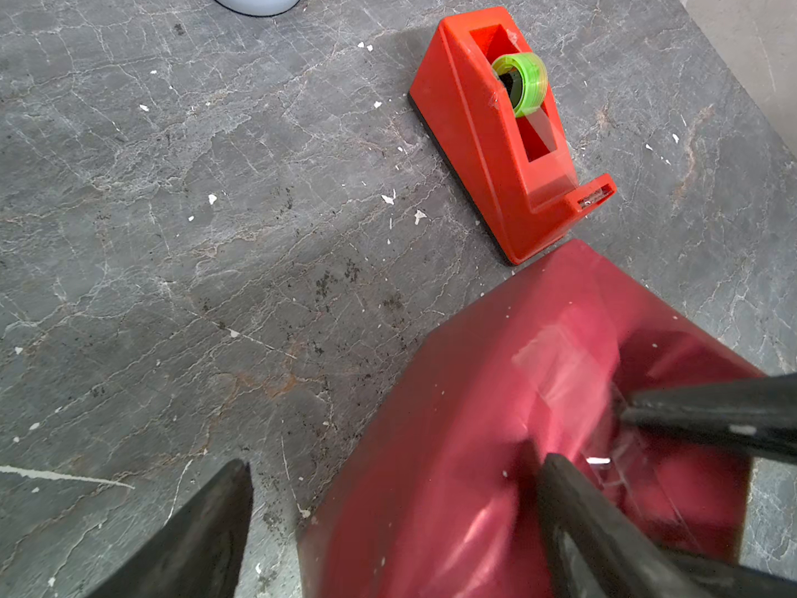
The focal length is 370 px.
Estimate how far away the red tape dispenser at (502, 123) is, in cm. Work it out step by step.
Physical size: about 14.9 cm
Edges: (439, 22), (568, 229)
Size in the image = sqrt((568 - 439)^2 + (229 - 22)^2) = 244 px
Distance from the camera = focal length * physical size / size in the image = 370 * 14.9 / 244 = 22.6 cm
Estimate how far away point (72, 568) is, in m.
0.157
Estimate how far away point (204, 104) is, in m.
0.241
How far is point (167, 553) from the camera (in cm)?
6.5
